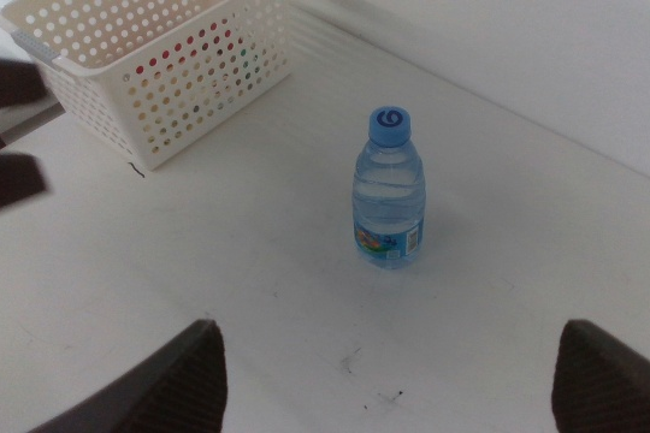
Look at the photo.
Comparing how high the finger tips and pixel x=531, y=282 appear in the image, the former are lower.
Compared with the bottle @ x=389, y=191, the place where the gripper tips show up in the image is lower.
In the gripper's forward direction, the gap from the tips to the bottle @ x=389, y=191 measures 12.6 inches.
